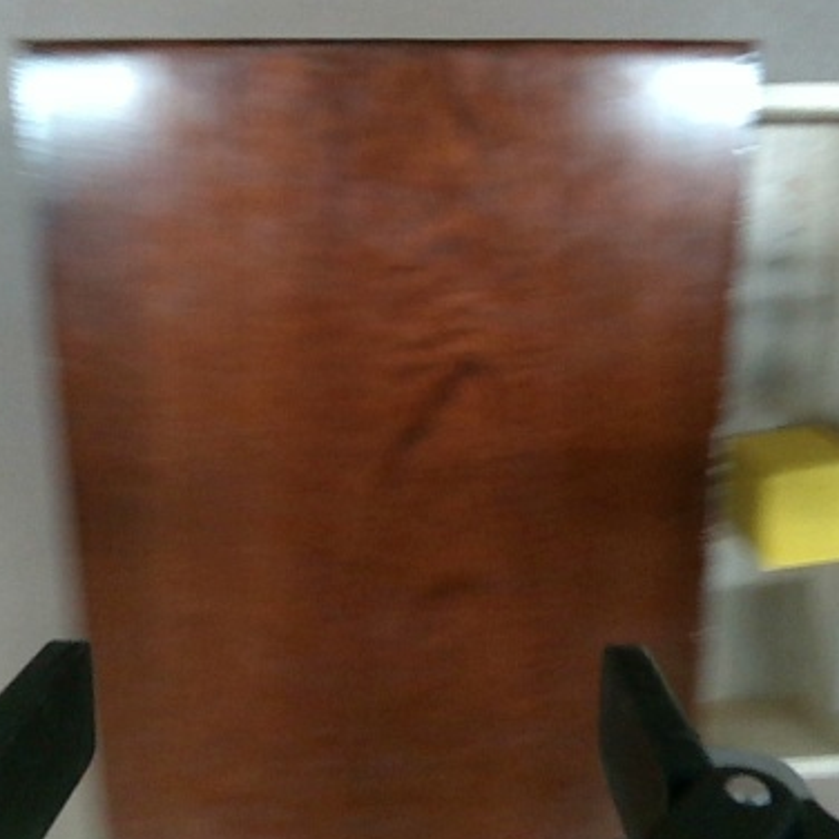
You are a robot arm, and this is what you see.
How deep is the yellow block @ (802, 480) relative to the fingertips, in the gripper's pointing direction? approx. 21.1 centimetres
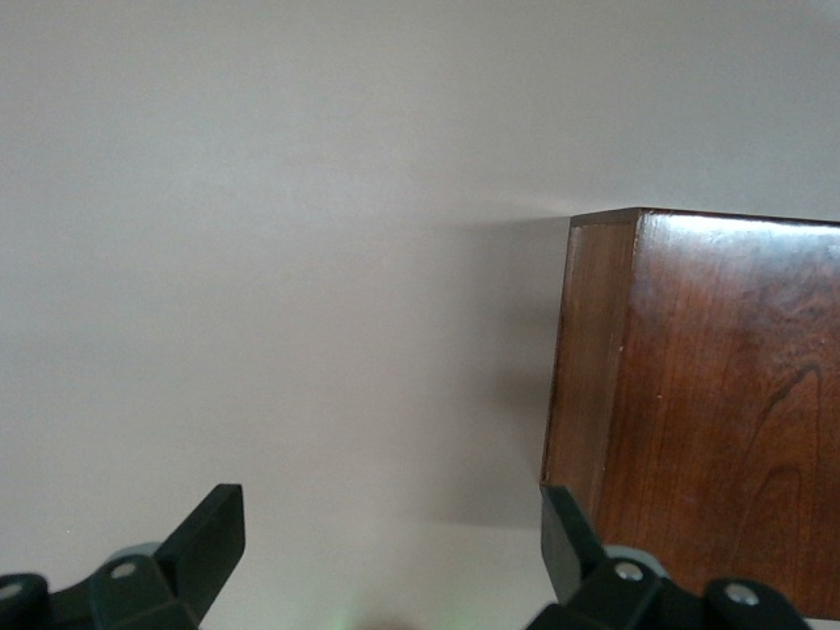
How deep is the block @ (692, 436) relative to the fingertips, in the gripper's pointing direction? approx. 25.6 centimetres
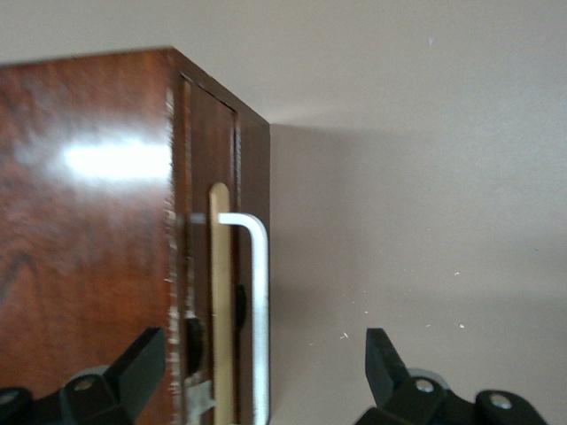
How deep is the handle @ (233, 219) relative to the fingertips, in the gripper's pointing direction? approx. 7.0 centimetres
